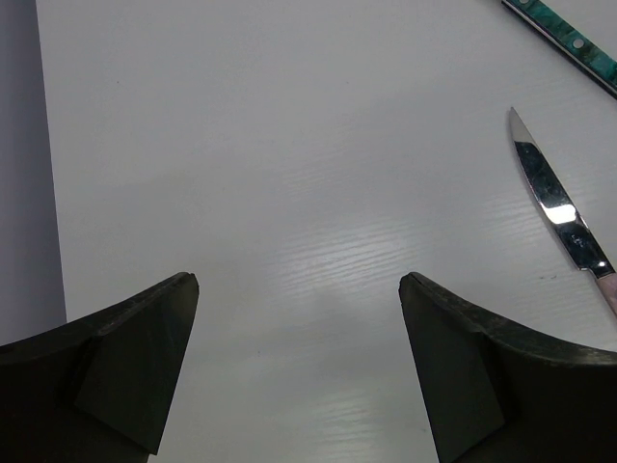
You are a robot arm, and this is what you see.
Is it the case that the teal spoon handle @ (569, 39) is closer to the camera than the point at (158, 209)? Yes.
Give me the range from the camera to the pink-handled knife @ (559, 207). Give it in cm. 23.5 centimeters.
What's the camera depth reading for the point at (500, 333)? Give it in cm. 8.4 centimeters.
What distance is the point at (442, 372) from the camera at? Give it in cm. 10.5 centimeters.
Any idea how far the teal spoon handle @ (569, 39) is from the point at (598, 63)? Give it in cm. 2.4 centimeters.
How far is the point at (40, 318) beyond the point at (598, 63) as seen from the camera? Give it in cm. 8.3 centimeters.
Please report the distance between the lens and the point at (84, 294). Give it in cm. 31.0 centimeters.
